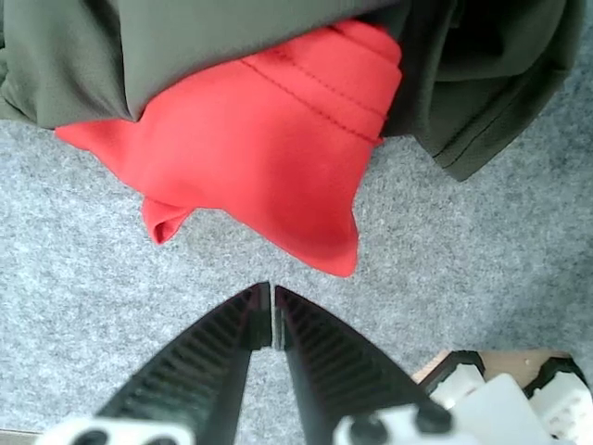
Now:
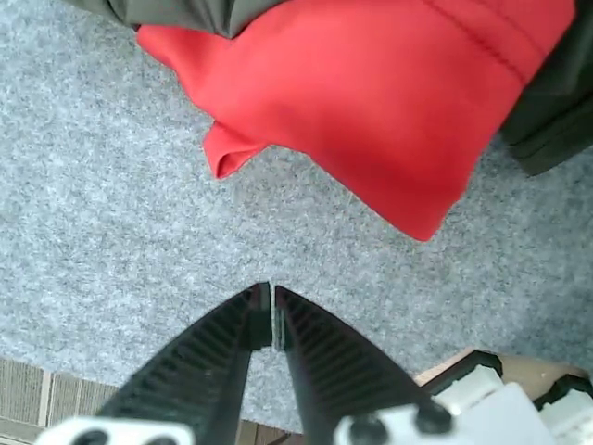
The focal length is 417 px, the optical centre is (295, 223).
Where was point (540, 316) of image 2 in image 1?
[507, 309]
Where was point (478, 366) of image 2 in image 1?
[459, 365]
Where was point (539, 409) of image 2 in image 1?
[529, 396]
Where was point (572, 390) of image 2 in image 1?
[558, 372]
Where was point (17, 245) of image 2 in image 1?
[6, 328]
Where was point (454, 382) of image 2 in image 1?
[439, 384]
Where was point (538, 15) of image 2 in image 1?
[364, 79]
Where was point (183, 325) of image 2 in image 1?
hidden
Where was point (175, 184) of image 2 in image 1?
[132, 249]
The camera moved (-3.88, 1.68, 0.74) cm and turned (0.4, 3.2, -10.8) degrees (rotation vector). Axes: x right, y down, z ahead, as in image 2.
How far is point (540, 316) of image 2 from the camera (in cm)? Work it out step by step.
Same point in image 1: (507, 309)
Lens distortion: small
Corrected for the turn = (507, 309) rotated by (-0.4, -3.2, 10.8) degrees = (460, 345)
Parallax in x = 460 - 540 = -80 px
Pixels from centre = 460 - 295 = 165 px
Depth = (focal length · move right - pixels from centre · move ahead) / parallax = (417 · (-3.88) - 165 · 0.74) / (-80) = (-1617.96 - 122.1) / (-80) = -1740.06 / (-80) = 21.8 cm
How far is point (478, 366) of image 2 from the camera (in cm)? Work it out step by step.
Same point in image 1: (459, 365)
Lens distortion: small
Corrected for the turn = (459, 365) rotated by (-0.4, -3.2, 10.8) degrees = (404, 391)
Parallax in x = 404 - 478 = -74 px
Pixels from centre = 404 - 295 = 109 px
Depth = (focal length · move right - pixels from centre · move ahead) / parallax = (417 · (-3.88) - 109 · 0.74) / (-74) = (-1617.96 - 80.66) / (-74) = -1698.62 / (-74) = 23.0 cm
